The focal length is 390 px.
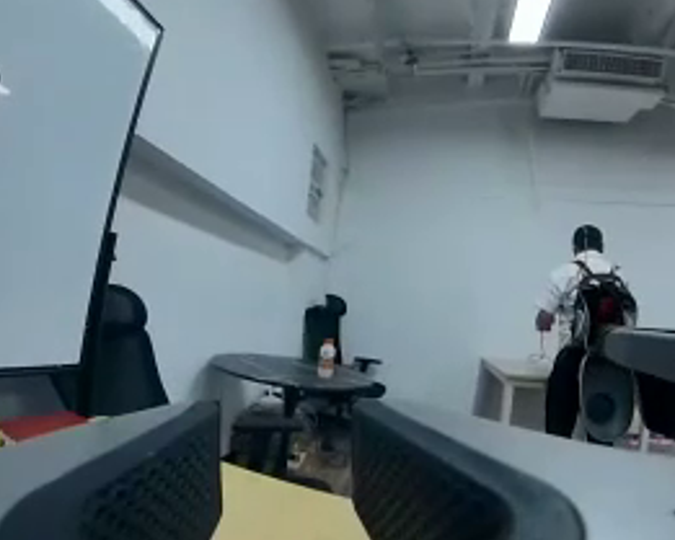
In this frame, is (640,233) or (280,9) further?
(640,233)

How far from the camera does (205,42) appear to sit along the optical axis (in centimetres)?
130.9

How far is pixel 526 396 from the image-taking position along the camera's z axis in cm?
295.3

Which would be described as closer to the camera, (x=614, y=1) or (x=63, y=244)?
(x=63, y=244)

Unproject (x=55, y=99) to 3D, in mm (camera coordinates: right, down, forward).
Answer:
(-556, -325, 605)

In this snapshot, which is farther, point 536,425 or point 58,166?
point 536,425

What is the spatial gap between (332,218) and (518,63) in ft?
6.78

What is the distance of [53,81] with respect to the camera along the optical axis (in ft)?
1.93

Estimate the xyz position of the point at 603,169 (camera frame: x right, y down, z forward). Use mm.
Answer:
(2437, -836, 3150)

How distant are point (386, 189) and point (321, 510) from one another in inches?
124.56

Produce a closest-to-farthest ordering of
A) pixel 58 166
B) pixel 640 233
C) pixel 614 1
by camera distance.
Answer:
pixel 58 166 → pixel 614 1 → pixel 640 233

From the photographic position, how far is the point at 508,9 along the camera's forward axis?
7.863 feet

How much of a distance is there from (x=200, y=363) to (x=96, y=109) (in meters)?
1.38

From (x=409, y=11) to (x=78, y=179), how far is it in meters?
2.83

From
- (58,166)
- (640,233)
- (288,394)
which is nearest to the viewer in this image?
(58,166)

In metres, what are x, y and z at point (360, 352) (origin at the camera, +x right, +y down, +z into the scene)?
(0.204, 0.719, 3.408)

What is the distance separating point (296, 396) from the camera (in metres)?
1.89

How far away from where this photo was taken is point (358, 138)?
362.5 centimetres

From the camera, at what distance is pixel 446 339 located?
328.5cm

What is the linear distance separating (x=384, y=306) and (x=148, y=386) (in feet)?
7.92

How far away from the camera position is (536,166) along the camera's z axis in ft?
10.75

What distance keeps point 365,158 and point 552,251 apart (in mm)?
1861

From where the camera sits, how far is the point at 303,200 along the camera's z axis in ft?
8.66
